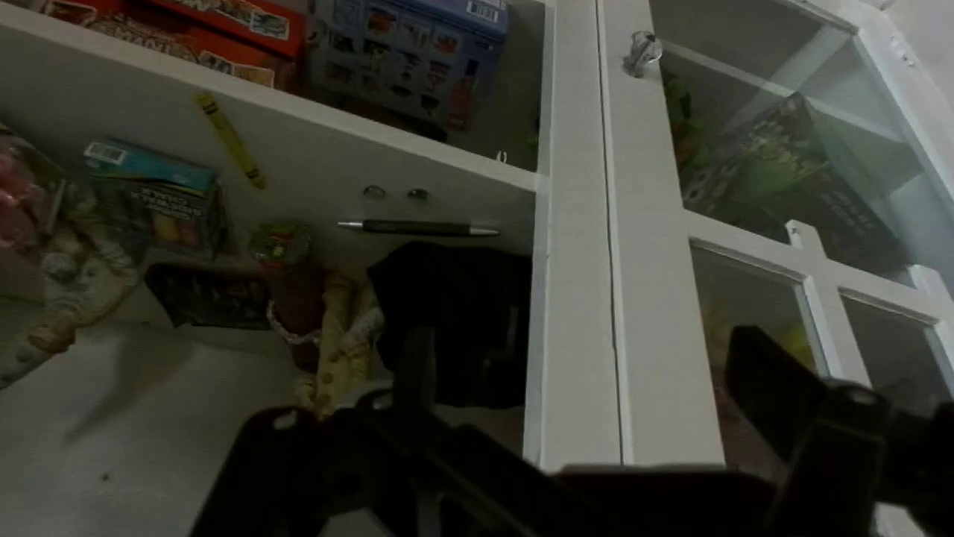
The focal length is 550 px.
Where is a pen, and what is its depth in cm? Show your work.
Pixel: (417, 229)
Edge pixels: (337, 225), (499, 231)
Size in the image = √((499 − 337)² + (231 − 225)²) = 162 px
Real size ≈ 13.6 cm
Distance = focal length × real size / size in the image = 550 × 13.6 / 162 = 46.2 cm
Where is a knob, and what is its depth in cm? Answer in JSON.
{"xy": [643, 54], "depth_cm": 46.1}
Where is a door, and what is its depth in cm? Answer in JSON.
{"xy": [659, 262], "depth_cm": 35.6}
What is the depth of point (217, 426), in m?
0.64
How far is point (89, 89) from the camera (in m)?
0.38
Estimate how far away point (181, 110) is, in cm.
38.5
